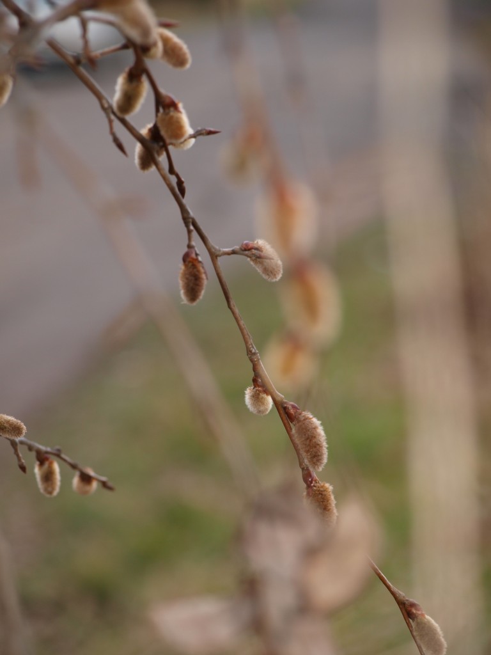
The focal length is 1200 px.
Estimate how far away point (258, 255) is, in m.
0.346
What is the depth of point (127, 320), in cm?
56.2
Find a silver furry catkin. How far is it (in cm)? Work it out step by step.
Location: (129, 93)
Endpoints: (124, 115), (130, 67)
Size in the image = sqrt((130 - 124)^2 + (115 - 67)^2) = 48 px
Actual size ≈ 1.4 cm
Depth = focal length * actual size / size in the image = 1200 * 1.4 / 48 = 35.0 cm
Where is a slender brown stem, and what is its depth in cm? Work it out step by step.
Location: (60, 457)
Endpoints: (7, 439), (114, 488)
Size in the image = sqrt((114 - 7)^2 + (488 - 439)^2) = 118 px
Actual size ≈ 3.8 cm
Depth = focal length * actual size / size in the image = 1200 * 3.8 / 118 = 38.6 cm
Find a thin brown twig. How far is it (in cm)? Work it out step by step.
Location: (207, 242)
Endpoints: (50, 39), (315, 478)
Size in the image = sqrt((315 - 50)^2 + (478 - 39)^2) = 513 px
Actual size ≈ 14.6 cm
Depth = focal length * actual size / size in the image = 1200 * 14.6 / 513 = 34.2 cm
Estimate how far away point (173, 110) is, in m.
0.354
